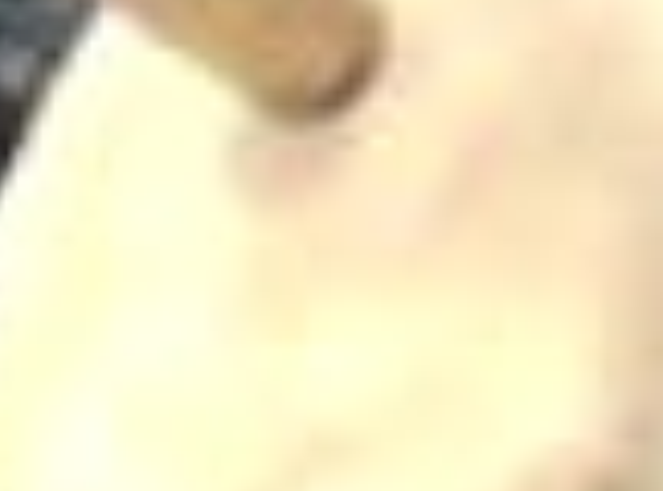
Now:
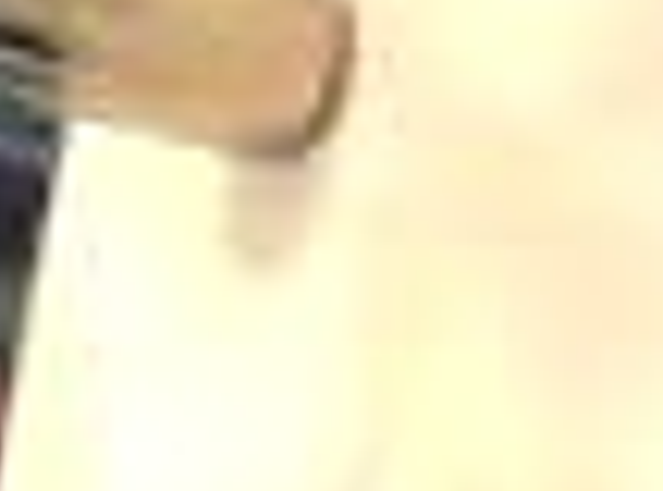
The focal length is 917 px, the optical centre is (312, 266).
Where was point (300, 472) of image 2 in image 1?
[264, 363]
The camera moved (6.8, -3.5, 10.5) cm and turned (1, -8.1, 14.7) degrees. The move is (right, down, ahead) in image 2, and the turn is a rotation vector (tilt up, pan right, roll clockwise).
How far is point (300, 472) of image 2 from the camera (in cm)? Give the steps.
In image 1: (264, 363)
Lens distortion: small
Corrected for the turn = (264, 363) rotated by (-1, 8.1, -14.7) degrees = (421, 372)
Shift in x = 421 - 300 = 121 px
Pixels from centre = 421 - 312 = 109 px
Depth = (focal length * move right - pixels from centre * move ahead) / shift = (917 * 6.8 - 109 * 10.5) / 121 = (6235.6 - 1144.5) / 121 = 5091.1 / 121 = 42.1 cm
